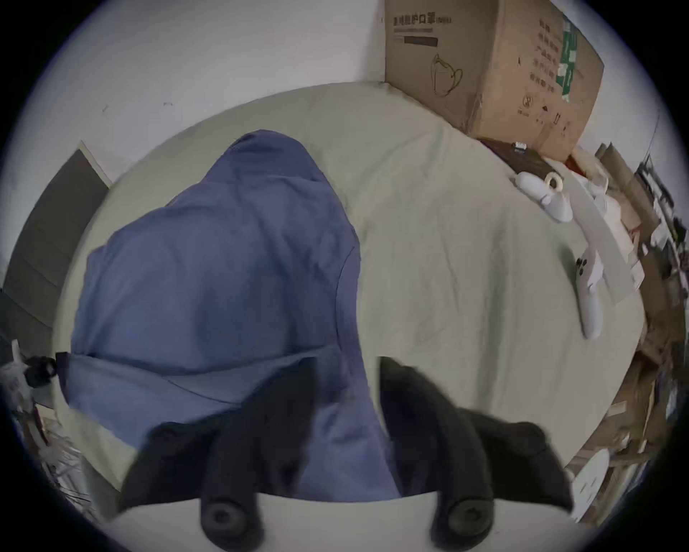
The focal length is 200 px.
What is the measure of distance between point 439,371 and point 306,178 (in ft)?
0.785

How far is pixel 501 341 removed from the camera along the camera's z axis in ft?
0.488

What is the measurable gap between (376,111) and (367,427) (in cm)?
54.8

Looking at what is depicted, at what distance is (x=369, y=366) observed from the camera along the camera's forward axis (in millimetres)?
150

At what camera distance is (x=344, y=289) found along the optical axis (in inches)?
6.77

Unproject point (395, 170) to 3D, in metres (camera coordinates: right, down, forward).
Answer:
(0.071, -0.146, 0.253)

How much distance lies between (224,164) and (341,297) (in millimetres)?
291

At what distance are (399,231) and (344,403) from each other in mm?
168

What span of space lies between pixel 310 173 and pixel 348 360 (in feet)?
0.676

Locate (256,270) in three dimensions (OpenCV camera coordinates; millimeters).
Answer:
(-84, -6, 183)

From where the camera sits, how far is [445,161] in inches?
10.52

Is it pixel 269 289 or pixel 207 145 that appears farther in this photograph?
pixel 207 145

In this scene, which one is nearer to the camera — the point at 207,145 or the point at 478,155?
the point at 478,155

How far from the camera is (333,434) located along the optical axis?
0.120 m

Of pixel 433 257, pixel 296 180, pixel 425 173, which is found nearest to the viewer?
pixel 433 257

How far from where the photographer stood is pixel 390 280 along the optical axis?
0.182 m

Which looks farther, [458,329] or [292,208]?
[292,208]

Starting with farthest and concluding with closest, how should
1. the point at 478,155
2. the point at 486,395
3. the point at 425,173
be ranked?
the point at 478,155, the point at 425,173, the point at 486,395

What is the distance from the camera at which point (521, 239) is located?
199 mm

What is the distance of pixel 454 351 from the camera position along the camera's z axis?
151 mm

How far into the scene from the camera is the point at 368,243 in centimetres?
20.1

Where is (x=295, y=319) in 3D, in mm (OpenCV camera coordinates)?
(-41, 35, 163)

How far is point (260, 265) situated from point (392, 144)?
0.284 meters
